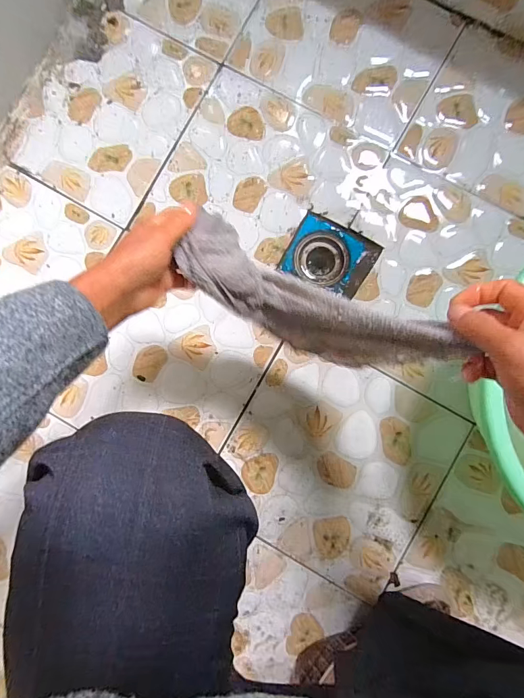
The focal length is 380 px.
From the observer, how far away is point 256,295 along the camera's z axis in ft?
1.226

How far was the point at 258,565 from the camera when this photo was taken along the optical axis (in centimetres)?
55.3

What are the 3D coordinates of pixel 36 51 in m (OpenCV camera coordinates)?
(-0.349, -0.461, 0.585)

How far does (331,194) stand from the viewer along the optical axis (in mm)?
589

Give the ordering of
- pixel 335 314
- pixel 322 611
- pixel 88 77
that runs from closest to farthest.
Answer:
1. pixel 335 314
2. pixel 322 611
3. pixel 88 77

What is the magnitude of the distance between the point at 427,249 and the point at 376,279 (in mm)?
93

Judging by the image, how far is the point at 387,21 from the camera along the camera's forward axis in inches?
23.20

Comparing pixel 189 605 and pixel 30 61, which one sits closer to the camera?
pixel 189 605

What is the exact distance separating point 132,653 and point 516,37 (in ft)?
2.844

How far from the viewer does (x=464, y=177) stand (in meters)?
0.583

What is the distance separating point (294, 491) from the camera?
1.850 ft

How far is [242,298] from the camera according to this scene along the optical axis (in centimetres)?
37.9

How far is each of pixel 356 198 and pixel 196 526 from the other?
0.539m

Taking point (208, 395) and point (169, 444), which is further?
point (208, 395)

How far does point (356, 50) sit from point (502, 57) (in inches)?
8.91

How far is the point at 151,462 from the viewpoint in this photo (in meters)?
0.196

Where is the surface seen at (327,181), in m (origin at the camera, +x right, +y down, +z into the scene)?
(0.102, -0.263, 0.591)

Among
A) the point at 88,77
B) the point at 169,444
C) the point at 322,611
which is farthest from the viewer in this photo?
the point at 88,77

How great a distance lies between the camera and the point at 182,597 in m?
0.207

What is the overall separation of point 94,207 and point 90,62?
0.235m

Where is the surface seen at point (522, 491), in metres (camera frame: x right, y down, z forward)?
(0.268, 0.146, 0.388)

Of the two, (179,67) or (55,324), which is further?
(179,67)

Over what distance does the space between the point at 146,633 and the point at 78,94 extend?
727mm
